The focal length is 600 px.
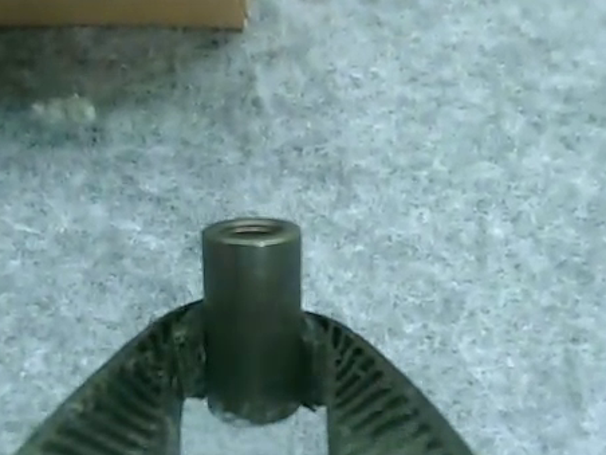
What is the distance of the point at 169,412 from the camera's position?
0.316ft

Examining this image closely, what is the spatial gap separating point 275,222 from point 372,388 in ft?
0.116

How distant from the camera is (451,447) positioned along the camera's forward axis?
8.8cm

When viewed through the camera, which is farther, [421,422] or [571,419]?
[571,419]

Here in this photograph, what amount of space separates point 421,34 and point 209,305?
0.105 metres

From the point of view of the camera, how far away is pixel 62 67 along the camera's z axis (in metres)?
0.171

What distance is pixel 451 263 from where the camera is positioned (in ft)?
0.534

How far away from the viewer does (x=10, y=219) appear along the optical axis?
166mm

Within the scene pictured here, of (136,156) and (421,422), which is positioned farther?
(136,156)

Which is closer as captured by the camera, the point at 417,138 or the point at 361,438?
the point at 361,438

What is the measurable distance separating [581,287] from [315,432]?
79 mm

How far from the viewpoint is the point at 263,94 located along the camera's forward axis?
0.555 ft

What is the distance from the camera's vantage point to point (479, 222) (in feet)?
0.538

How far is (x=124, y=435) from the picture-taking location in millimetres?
89

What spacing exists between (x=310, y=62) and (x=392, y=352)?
0.272ft

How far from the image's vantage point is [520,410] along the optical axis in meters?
0.158

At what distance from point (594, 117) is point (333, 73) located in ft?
0.239

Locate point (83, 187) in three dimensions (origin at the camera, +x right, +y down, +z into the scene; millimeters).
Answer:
(-61, -11, 167)

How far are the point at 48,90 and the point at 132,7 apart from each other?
35 millimetres

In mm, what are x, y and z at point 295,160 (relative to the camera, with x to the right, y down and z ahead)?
(-2, -19, 167)

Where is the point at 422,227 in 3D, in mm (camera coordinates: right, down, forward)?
(32, 0, 164)
